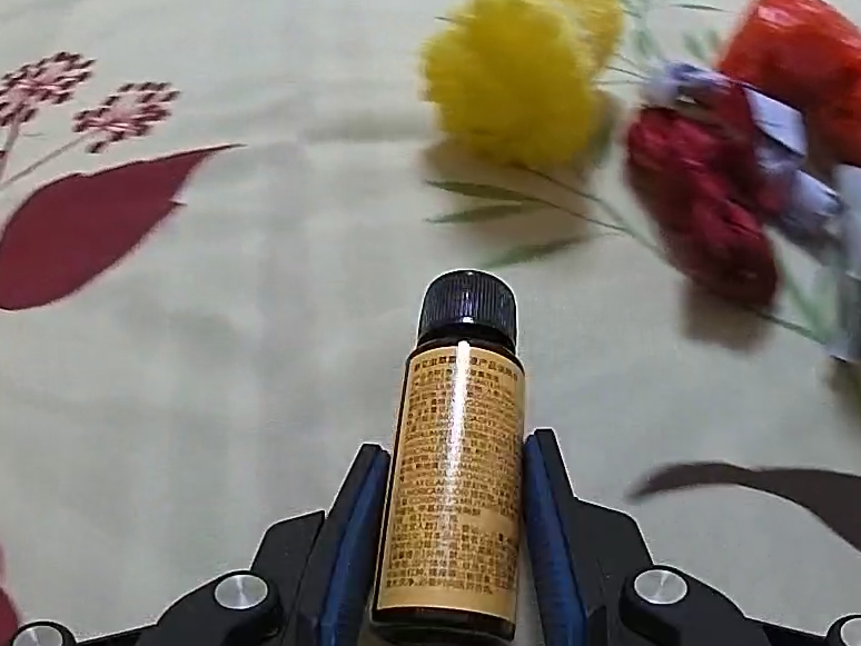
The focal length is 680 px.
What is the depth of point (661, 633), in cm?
6.9
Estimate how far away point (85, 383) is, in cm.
14.5
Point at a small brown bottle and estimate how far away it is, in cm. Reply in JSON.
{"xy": [447, 556], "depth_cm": 9.7}
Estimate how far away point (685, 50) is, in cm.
23.9
